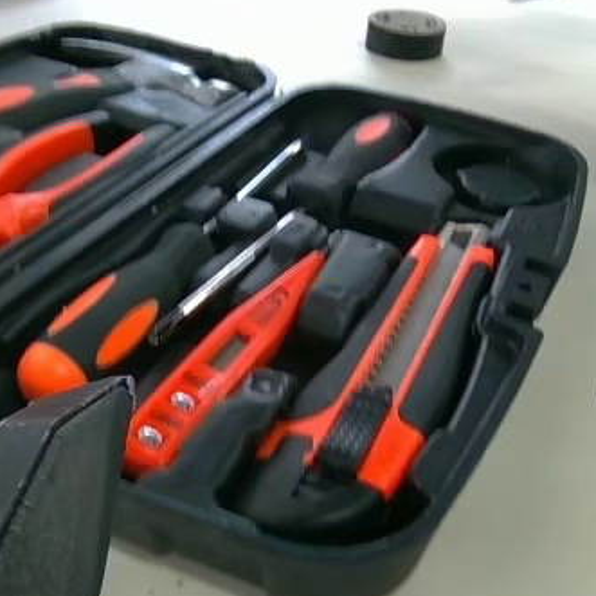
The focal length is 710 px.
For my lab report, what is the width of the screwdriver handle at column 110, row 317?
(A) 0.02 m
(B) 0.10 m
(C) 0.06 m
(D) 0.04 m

(A)

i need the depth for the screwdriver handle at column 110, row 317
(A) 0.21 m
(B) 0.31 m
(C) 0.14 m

(A)

